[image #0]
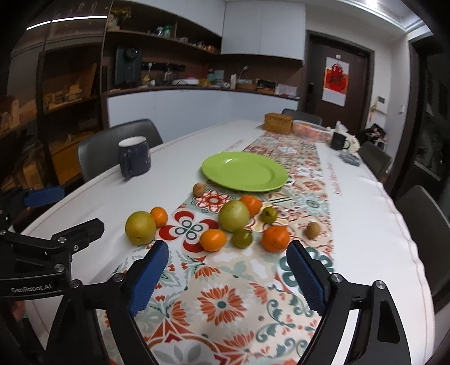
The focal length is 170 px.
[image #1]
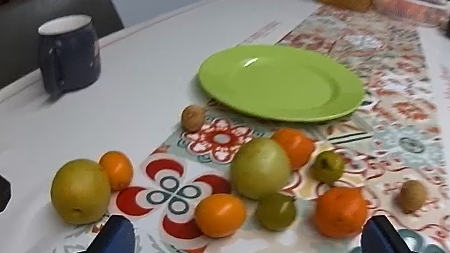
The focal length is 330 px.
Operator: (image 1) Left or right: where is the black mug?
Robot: left
